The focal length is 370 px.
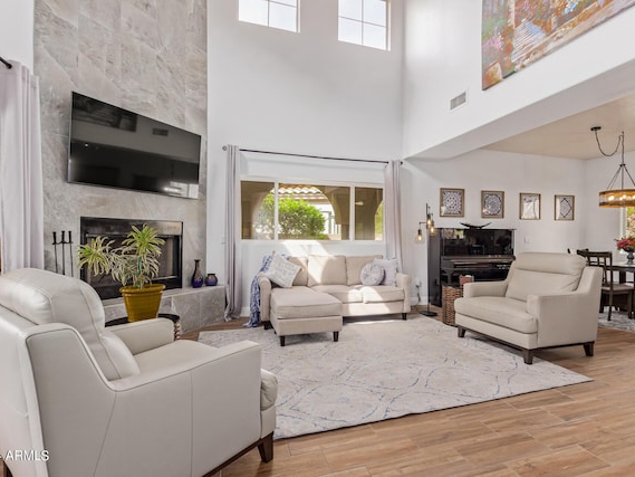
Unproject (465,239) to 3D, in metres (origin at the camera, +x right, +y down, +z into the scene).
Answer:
(2.50, 0.02, 6.07)

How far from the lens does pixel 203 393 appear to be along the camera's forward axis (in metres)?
1.53

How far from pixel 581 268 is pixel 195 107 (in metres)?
5.06

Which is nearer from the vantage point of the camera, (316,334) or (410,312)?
(316,334)

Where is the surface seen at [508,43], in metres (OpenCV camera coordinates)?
(2.01, -2.05, 3.78)

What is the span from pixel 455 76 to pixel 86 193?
4.59 metres

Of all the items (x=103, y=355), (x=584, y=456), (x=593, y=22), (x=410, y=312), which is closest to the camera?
(x=103, y=355)

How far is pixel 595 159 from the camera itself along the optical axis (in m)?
7.29

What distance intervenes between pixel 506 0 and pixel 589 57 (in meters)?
1.35

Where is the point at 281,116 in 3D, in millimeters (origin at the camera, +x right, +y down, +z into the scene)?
(-545, -1871, 5640)

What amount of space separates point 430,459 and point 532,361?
1949 mm

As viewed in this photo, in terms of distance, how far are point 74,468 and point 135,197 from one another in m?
3.70

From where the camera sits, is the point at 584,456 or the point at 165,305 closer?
the point at 584,456

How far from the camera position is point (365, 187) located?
6108 mm

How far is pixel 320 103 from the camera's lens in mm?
5817

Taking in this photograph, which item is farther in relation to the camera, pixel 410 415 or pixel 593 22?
pixel 593 22

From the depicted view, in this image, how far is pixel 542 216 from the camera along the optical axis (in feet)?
23.5

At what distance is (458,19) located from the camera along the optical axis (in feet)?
15.4

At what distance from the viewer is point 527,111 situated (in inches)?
145

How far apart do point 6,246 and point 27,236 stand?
172 mm

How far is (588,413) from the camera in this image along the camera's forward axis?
7.64 feet

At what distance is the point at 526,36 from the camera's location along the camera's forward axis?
3.58 metres

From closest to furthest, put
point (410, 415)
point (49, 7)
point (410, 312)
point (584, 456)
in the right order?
point (584, 456) < point (410, 415) < point (49, 7) < point (410, 312)
